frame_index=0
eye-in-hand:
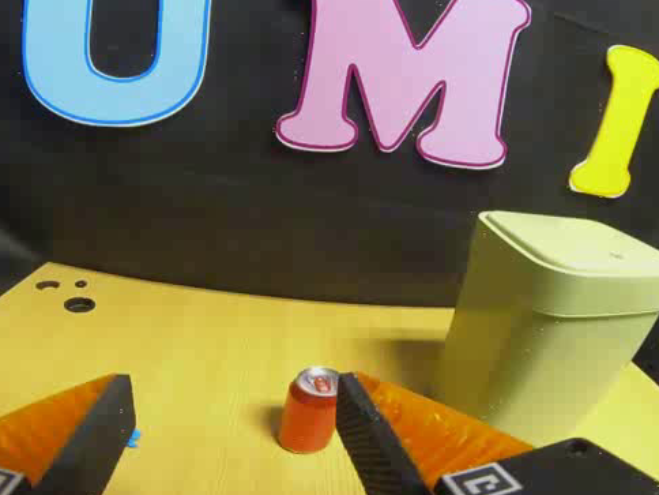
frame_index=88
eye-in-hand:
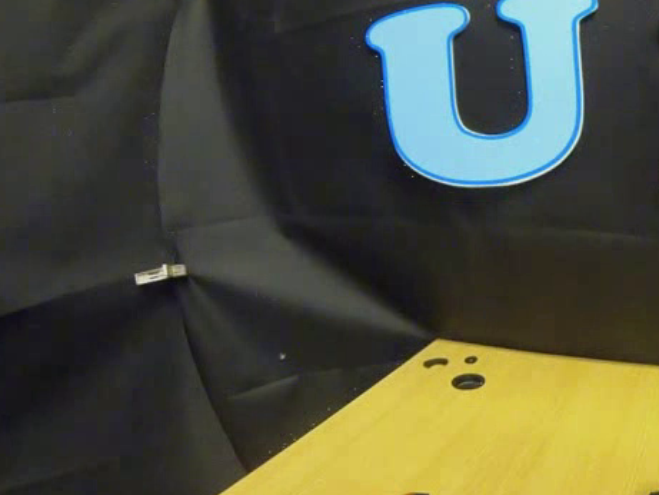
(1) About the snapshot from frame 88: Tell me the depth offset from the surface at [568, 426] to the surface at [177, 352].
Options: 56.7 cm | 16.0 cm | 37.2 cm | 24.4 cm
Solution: 37.2 cm
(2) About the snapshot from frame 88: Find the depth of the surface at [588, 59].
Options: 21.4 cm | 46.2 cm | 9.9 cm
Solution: 46.2 cm
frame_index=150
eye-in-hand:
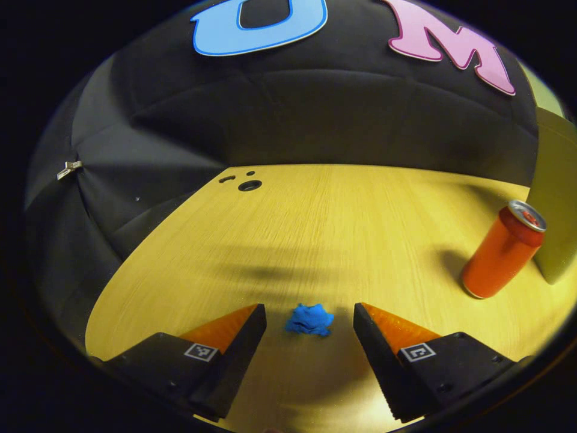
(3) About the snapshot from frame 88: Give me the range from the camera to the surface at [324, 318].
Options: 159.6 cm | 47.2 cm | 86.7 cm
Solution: 86.7 cm
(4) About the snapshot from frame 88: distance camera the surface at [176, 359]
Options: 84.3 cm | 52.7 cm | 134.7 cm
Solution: 84.3 cm
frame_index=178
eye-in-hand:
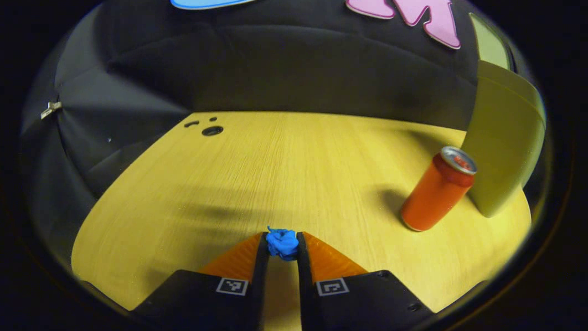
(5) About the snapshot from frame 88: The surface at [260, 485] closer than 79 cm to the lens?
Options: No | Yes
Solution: Yes
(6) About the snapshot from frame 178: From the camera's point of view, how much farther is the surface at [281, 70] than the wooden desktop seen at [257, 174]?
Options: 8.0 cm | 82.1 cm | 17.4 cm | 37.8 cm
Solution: 8.0 cm
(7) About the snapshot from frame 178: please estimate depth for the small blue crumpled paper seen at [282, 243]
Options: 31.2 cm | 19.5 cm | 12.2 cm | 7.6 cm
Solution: 12.2 cm
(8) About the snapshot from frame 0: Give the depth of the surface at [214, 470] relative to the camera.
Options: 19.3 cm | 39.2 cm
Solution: 39.2 cm
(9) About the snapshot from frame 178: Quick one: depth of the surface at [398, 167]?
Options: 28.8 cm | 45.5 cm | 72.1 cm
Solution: 28.8 cm
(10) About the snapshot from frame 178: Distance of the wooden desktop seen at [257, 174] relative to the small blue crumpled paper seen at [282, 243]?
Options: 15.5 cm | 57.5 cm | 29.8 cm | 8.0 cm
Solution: 15.5 cm
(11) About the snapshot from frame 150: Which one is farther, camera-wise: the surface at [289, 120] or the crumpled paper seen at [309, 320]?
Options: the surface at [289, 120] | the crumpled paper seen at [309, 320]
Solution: the surface at [289, 120]
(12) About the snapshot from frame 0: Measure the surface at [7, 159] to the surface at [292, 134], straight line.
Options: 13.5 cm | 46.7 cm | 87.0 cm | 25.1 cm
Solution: 46.7 cm
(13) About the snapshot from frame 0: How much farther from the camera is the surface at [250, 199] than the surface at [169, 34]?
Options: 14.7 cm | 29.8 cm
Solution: 14.7 cm
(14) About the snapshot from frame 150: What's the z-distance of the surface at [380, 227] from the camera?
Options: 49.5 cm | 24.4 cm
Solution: 24.4 cm
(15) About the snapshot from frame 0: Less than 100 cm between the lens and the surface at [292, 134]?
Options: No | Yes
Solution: Yes
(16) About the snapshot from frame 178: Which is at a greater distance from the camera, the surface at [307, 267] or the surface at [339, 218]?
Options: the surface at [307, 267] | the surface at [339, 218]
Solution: the surface at [339, 218]
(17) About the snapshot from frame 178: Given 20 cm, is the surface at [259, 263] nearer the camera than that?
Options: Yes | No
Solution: Yes
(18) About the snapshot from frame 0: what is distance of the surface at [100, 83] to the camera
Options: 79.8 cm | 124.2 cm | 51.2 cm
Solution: 51.2 cm
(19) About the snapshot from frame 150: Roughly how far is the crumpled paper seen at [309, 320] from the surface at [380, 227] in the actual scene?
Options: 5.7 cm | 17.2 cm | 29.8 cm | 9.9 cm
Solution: 17.2 cm
